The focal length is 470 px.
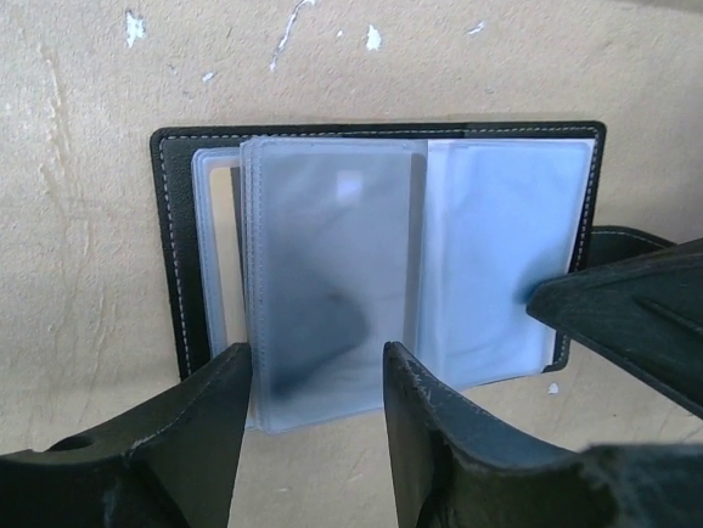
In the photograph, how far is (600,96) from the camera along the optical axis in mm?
180

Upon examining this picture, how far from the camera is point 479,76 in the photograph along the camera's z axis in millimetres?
165

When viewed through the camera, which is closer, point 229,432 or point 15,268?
point 229,432

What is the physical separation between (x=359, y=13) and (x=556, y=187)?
9.2 cm

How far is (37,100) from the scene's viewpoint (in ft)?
0.427

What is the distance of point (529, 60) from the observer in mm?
168

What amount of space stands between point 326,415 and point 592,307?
0.335 ft

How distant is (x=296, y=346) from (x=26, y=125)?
10.1cm

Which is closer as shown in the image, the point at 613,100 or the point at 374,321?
the point at 374,321

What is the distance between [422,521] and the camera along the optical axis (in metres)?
0.083

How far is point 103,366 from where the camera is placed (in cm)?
15.4

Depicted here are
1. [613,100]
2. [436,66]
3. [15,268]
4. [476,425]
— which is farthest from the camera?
[613,100]

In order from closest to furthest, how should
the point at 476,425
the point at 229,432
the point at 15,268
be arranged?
1. the point at 476,425
2. the point at 229,432
3. the point at 15,268

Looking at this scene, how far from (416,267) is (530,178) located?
0.176ft

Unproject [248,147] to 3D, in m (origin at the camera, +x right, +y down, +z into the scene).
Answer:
(-0.029, -0.033, 0.133)

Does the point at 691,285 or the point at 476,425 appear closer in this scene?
the point at 476,425

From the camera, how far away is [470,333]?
180mm

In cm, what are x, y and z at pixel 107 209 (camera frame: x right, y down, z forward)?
(-7.4, -1.6, 14.2)

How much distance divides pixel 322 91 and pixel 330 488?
6.03 inches

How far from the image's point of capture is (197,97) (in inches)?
5.57

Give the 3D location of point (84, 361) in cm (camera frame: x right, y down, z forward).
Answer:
(-8.8, 3.2, 15.2)

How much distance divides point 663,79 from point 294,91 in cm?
14.5

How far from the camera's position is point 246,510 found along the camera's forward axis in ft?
0.602
